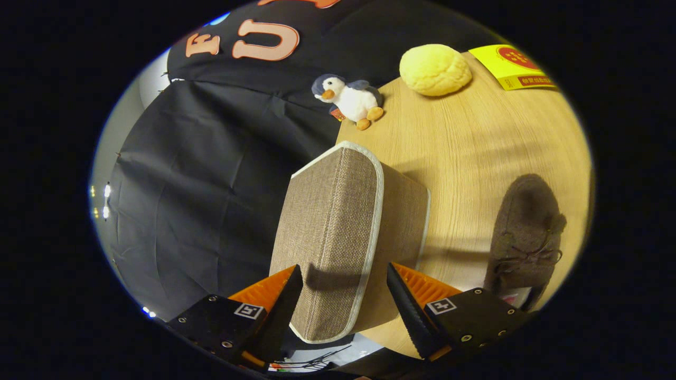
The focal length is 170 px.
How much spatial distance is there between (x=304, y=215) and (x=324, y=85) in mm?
411

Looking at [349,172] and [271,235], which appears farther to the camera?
[271,235]

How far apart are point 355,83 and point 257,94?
0.66 metres

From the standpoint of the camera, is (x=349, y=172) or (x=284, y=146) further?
(x=284, y=146)

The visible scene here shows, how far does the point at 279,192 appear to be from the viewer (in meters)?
0.83

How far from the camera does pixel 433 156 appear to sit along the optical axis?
0.28m

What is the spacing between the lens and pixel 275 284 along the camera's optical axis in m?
0.11

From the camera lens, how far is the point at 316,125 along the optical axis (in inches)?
35.64

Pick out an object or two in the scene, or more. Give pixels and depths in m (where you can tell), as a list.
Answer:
- plush penguin (350, 100): 0.419 m
- brown suede shoe (525, 231)
- storage box (330, 231): 0.148 m
- yellow card (509, 66)
- yellow bun-shaped soft toy (434, 69)

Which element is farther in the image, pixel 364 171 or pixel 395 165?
pixel 395 165

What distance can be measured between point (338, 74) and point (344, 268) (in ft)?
2.69

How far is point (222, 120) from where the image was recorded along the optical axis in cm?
66.6

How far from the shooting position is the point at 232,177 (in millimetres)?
712

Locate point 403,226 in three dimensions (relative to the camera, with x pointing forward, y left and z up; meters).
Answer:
(0.209, -0.077, -0.043)

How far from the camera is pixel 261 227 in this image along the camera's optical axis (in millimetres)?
765

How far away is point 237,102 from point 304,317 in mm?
1061

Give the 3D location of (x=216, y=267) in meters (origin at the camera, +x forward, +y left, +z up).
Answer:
(0.614, 0.626, -0.399)

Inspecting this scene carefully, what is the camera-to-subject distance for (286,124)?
2.758 feet
